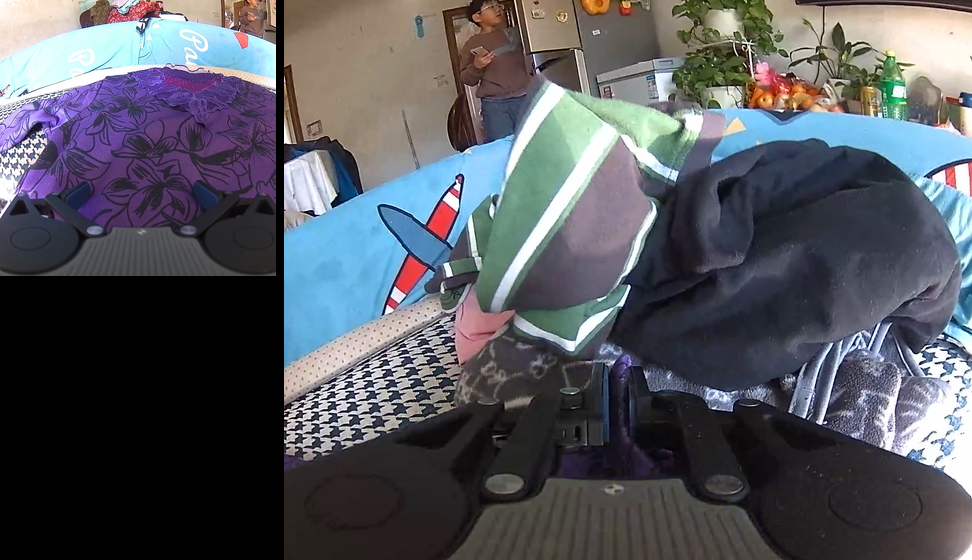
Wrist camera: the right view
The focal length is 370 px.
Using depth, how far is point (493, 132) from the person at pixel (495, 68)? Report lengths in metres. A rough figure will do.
approx 0.38 m

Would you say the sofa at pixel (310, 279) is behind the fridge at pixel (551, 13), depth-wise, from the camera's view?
No.

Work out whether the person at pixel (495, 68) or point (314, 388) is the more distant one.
The person at pixel (495, 68), by depth.

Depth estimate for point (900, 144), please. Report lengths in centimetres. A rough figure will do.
Point (900, 144) sits about 24 cm away.

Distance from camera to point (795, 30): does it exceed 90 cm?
Yes.

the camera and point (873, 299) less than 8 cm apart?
No.

